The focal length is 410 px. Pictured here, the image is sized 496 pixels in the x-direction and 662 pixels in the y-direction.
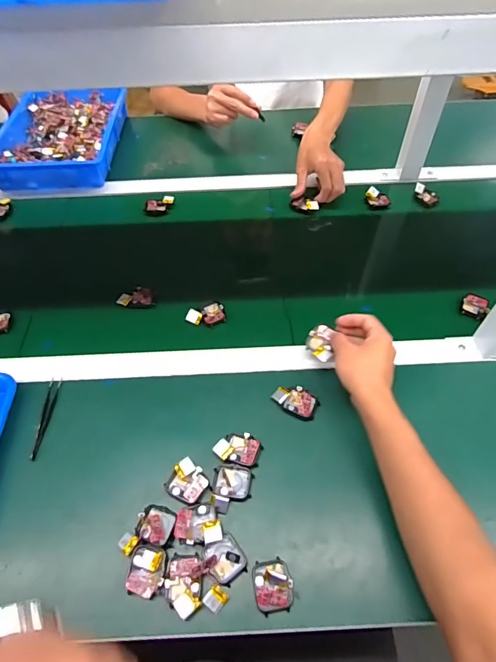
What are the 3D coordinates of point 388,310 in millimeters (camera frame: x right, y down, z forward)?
(227, -32, 658)

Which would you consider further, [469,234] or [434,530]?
[469,234]

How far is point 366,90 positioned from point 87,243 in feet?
3.01

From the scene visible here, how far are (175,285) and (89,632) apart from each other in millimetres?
1064

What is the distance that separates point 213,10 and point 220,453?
16.66 inches

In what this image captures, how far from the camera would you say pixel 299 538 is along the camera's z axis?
17.77 inches

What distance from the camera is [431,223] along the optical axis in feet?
2.81

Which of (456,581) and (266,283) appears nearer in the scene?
(456,581)

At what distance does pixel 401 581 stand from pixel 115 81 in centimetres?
52.4

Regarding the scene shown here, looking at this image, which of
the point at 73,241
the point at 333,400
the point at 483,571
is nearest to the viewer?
the point at 483,571

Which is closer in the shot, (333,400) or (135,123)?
(333,400)

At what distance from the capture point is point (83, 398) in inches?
21.75

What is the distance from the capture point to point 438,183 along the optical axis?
806mm

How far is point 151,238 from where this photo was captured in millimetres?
1297

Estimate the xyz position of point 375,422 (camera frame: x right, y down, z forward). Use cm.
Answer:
(14.3, 10.2, 45.5)

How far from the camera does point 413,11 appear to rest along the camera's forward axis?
278mm

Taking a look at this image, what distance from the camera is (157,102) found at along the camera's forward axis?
987 mm

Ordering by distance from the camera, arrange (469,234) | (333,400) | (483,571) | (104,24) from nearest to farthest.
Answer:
(104,24)
(483,571)
(333,400)
(469,234)

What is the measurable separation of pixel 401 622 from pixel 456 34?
1.664 feet

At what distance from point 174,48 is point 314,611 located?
0.51 metres

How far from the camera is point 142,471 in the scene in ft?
1.62

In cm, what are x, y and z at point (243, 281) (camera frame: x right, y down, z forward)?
(-1.4, -15.5, 127.4)

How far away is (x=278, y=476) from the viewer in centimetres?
48.8
